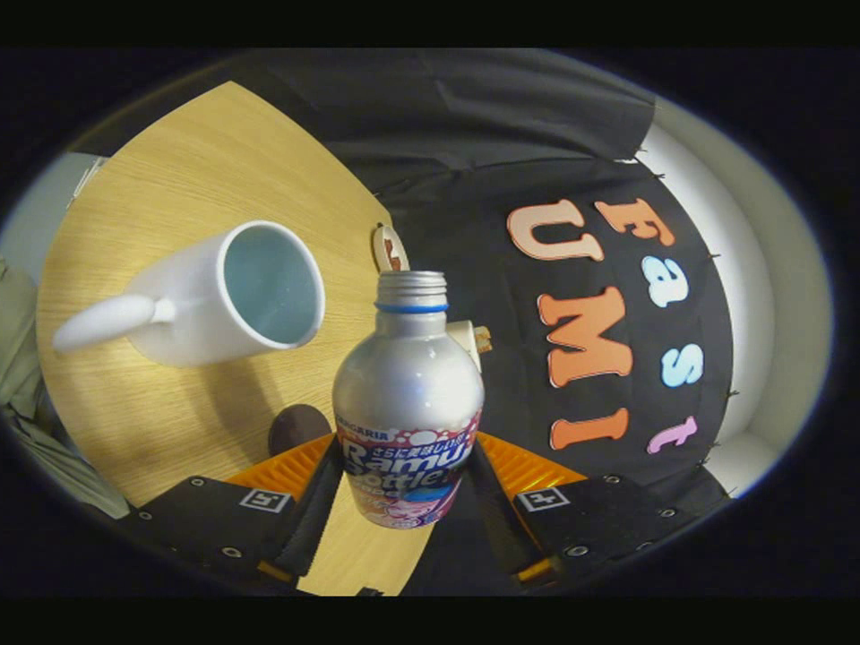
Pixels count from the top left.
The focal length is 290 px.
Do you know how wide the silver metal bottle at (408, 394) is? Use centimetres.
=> 6.1 centimetres
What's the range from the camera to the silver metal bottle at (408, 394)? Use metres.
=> 0.099 metres
